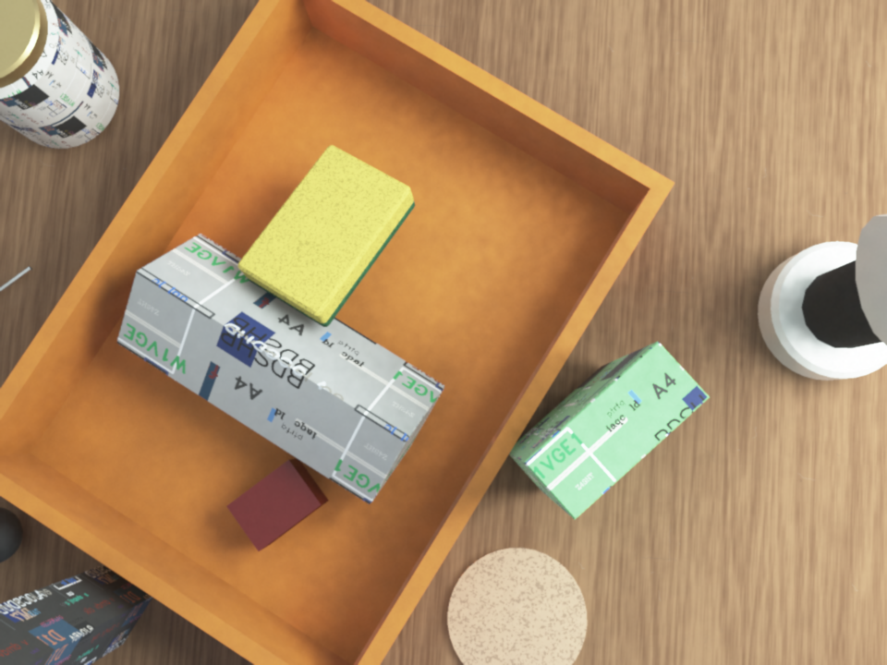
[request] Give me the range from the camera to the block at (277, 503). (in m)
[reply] The camera is 0.595 m from the block at (277, 503).
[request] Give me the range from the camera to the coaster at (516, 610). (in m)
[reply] The camera is 0.616 m from the coaster at (516, 610).
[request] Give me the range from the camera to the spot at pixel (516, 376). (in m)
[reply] The camera is 0.634 m from the spot at pixel (516, 376).
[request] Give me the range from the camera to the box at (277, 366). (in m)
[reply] The camera is 0.549 m from the box at (277, 366).
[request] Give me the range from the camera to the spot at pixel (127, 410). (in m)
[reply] The camera is 0.639 m from the spot at pixel (127, 410).
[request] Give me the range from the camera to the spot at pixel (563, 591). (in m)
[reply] The camera is 0.617 m from the spot at pixel (563, 591).
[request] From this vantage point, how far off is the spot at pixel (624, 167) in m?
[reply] Maybe 0.575 m.
